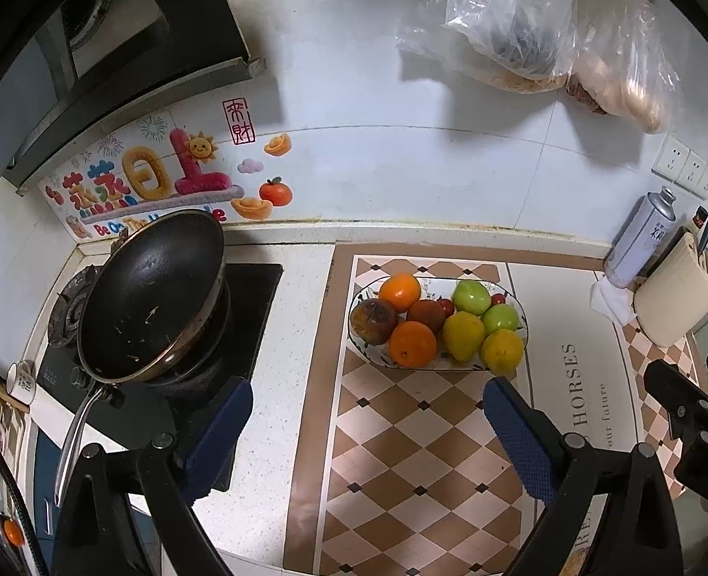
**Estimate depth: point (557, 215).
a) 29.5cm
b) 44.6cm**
b)

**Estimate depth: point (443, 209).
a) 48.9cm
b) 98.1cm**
a)

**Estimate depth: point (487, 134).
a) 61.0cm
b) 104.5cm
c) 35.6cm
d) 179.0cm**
c)

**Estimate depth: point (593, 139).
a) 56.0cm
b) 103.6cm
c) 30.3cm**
c)

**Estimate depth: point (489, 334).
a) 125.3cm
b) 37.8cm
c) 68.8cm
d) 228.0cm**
b)

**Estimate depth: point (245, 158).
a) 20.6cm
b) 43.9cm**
b)

